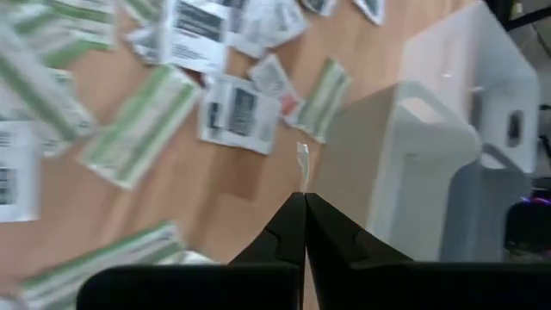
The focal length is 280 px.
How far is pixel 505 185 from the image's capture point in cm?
35.0

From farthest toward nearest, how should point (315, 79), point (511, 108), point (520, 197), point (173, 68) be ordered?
point (511, 108) > point (520, 197) > point (315, 79) > point (173, 68)

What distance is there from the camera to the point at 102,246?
17.1cm

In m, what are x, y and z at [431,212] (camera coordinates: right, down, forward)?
(0.157, 0.057, 0.286)

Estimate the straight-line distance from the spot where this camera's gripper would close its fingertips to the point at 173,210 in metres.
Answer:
0.122

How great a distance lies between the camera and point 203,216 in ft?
0.676

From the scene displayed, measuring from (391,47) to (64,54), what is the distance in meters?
0.320

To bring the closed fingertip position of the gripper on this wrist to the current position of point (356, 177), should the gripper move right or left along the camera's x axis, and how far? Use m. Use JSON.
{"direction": "right", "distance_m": 0.048}

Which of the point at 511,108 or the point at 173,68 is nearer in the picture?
the point at 173,68

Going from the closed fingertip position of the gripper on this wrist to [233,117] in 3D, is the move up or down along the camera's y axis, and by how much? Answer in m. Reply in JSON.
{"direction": "up", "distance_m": 0.049}

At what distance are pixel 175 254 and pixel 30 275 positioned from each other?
3.02 inches

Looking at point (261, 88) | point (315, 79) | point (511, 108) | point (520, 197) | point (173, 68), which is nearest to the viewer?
point (173, 68)

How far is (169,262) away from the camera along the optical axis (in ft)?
0.628

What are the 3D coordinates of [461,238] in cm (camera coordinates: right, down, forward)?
(17.3, 7.8, 26.3)

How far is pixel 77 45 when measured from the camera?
0.166 m

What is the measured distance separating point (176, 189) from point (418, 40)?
0.353m

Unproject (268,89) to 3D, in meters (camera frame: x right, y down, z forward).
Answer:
(-0.009, -0.056, 0.235)

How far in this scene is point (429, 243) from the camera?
27.3 centimetres

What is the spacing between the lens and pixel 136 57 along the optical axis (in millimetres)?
184

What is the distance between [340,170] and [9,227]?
0.704 feet

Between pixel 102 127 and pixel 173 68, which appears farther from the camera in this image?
pixel 173 68

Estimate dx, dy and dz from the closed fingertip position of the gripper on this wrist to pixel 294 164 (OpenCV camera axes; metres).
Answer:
(0.004, -0.012, 0.143)

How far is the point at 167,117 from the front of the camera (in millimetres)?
193

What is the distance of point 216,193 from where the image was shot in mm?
212

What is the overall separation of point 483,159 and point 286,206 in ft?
1.098

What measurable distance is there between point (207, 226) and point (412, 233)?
0.213 m

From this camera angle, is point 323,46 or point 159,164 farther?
point 323,46
